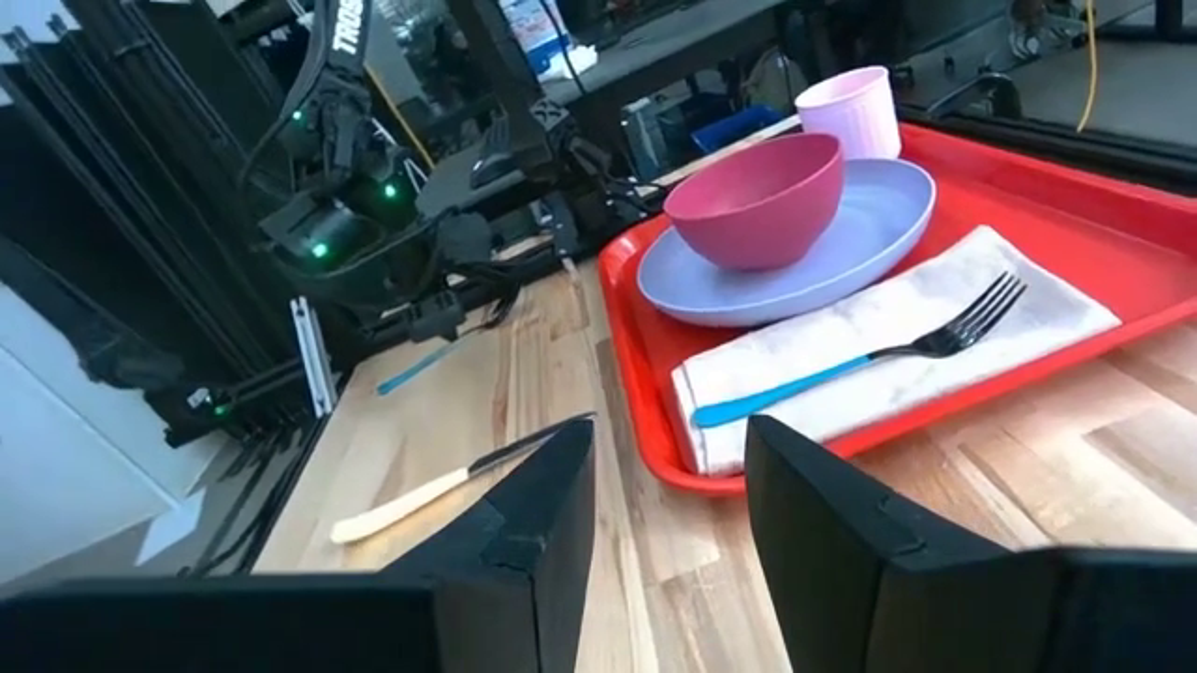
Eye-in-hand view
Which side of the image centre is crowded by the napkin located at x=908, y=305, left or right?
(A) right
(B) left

A

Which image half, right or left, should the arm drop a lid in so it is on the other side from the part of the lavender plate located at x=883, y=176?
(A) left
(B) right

A

